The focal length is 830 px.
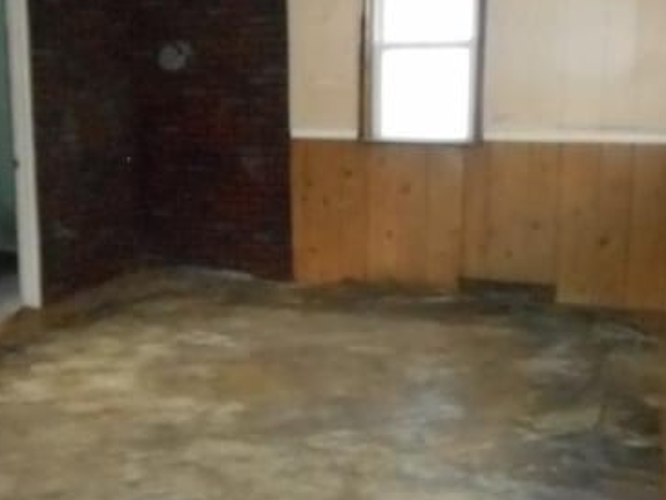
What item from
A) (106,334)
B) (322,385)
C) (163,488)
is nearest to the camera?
(163,488)

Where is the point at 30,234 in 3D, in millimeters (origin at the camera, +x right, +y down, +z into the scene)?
(-1952, -100, 5207)

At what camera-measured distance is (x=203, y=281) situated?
592 cm

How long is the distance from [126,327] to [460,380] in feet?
6.52

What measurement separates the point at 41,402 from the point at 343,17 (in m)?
3.25

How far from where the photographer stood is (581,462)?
3102 mm

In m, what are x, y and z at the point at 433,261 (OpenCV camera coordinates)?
(0.67, 0.08, 5.65)

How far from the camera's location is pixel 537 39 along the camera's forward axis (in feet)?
17.1

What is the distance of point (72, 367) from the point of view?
160 inches

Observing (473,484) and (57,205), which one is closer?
(473,484)

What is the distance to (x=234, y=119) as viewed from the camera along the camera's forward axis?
5.91 metres

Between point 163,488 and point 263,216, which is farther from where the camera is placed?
point 263,216

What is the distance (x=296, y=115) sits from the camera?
5774 mm

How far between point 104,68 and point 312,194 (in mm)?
1734

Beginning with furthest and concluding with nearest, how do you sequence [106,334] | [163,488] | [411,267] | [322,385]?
[411,267], [106,334], [322,385], [163,488]

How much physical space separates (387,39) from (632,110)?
5.27 ft

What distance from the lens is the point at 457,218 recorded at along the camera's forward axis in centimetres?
554

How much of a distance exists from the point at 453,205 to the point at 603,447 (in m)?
2.54

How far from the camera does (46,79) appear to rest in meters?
5.18

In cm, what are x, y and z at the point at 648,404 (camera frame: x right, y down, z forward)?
(135, 66, 368)

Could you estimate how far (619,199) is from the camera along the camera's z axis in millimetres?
5220

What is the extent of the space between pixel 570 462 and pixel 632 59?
290 centimetres

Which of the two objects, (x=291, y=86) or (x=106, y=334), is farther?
(x=291, y=86)
